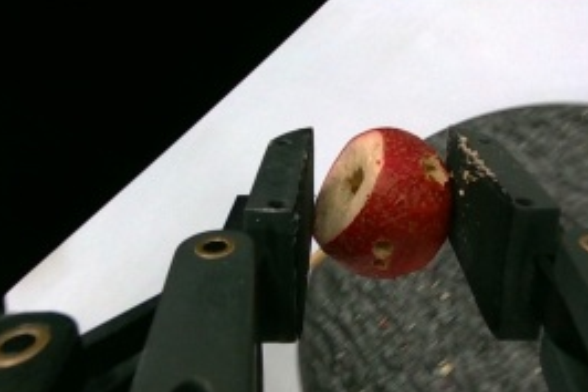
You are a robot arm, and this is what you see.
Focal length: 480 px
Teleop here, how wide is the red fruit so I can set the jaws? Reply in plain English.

That'd be about 26 mm.

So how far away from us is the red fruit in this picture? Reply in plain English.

About 89 mm from the camera.

